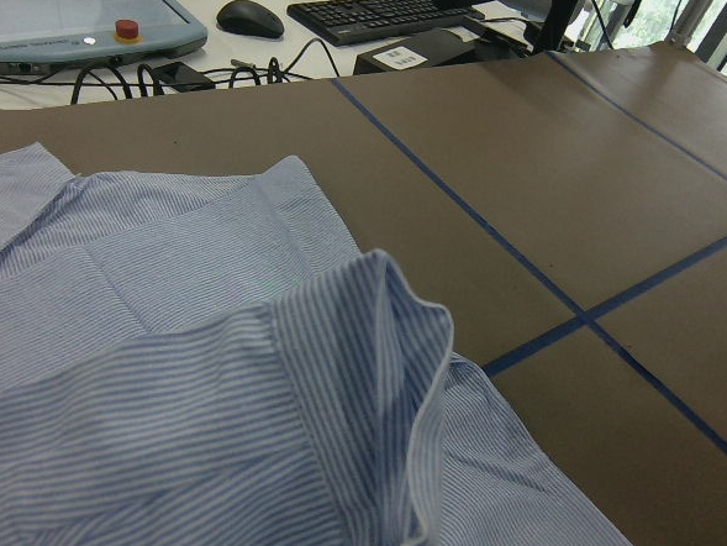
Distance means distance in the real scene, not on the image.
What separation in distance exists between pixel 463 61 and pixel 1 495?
2.825ft

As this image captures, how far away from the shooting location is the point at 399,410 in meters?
0.224

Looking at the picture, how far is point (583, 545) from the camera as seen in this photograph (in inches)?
12.67

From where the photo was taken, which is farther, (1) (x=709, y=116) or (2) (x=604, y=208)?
(1) (x=709, y=116)

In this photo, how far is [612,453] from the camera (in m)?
0.375

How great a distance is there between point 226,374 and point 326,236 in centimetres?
20.2

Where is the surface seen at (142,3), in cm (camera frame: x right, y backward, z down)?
(-33.5, -87.5, -40.9)

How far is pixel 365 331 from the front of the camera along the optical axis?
0.754 ft

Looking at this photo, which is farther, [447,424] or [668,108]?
[668,108]

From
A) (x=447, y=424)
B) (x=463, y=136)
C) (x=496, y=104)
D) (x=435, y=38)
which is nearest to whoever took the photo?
(x=447, y=424)

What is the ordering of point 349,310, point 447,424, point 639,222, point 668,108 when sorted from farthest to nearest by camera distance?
point 668,108
point 639,222
point 447,424
point 349,310

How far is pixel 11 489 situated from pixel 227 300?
0.166 metres

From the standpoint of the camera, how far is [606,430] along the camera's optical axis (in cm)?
38.9

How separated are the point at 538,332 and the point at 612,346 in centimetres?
6.3

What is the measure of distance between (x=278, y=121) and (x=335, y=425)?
16.12 inches

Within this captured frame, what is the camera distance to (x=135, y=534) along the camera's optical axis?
0.244 m

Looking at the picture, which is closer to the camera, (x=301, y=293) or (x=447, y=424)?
(x=301, y=293)

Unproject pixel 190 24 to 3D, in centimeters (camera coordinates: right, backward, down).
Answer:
(-25.7, -85.7, -37.0)

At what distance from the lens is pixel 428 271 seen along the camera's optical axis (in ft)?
1.527

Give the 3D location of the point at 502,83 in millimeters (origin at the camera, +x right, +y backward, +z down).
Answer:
(189, -778, -257)

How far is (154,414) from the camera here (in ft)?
0.869

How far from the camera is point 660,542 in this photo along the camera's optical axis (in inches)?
13.26

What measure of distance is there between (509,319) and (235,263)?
0.213 meters
